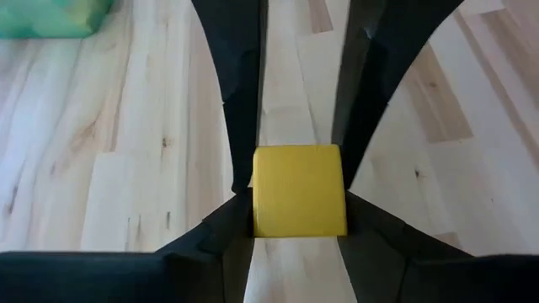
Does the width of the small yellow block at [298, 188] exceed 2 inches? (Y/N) N
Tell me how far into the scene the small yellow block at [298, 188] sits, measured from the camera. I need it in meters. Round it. Roughly 0.09 meters.
